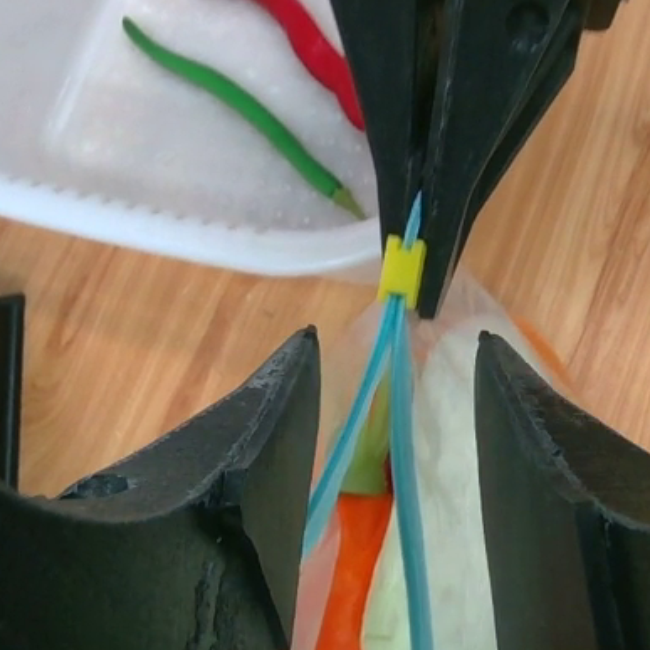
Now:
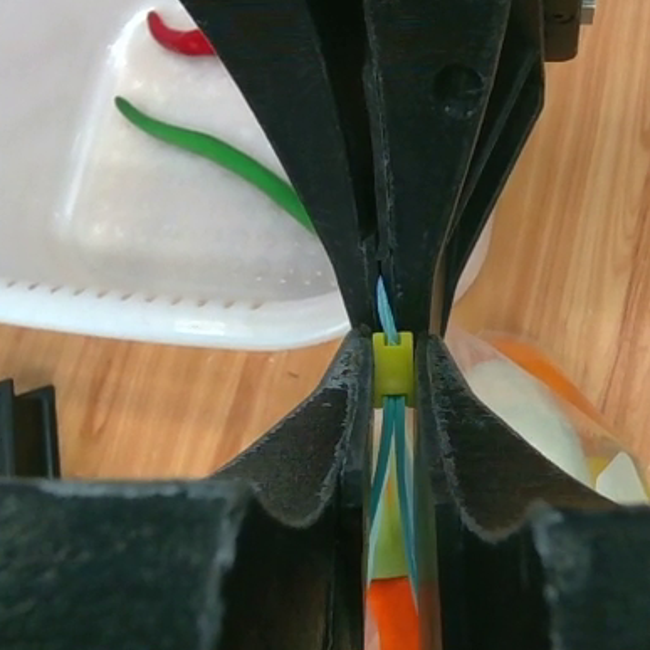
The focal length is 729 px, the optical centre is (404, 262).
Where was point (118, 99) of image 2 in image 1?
[125, 20]
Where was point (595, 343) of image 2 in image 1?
[563, 320]
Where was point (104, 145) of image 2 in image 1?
[105, 64]
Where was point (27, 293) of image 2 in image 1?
[31, 189]
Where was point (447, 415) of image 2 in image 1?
on the gripper
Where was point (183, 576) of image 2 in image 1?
on the gripper
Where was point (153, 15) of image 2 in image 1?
out of view
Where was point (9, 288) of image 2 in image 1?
[12, 182]
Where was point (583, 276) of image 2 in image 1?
[560, 256]
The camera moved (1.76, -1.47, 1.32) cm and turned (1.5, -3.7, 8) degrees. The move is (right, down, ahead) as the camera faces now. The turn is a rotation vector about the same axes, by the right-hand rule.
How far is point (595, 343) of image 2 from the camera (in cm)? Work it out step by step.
In image 1: (563, 320)
Lens distortion: small
With the camera's turn undone = (563, 320) rotated by (-1.5, 3.7, -8) degrees = (621, 314)
Disparity in y = 314 - 343 = -29 px
Pixels from centre = 314 - 262 = 52 px
Depth = (focal length * move down - pixels from centre * move ahead) / disparity = (729 * (-1.47) - 52 * 1.32) / (-29) = (-1071.63 - 68.64) / (-29) = -1140.27 / (-29) = 39.3 cm
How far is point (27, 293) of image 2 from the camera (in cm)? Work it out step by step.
In image 1: (31, 189)
Lens distortion: small
With the camera's turn undone = (31, 189) rotated by (-1.5, 3.7, -8) degrees = (84, 258)
Disparity in x = 84 - 27 = 57 px
Pixels from centre = 84 - 404 = -320 px
Depth = (focal length * move right - pixels from centre * move ahead) / disparity = (729 * 1.76 - (-320) * 1.32) / 57 = (1283.04 - (-422.4)) / 57 = 1705.44 / 57 = 29.9 cm
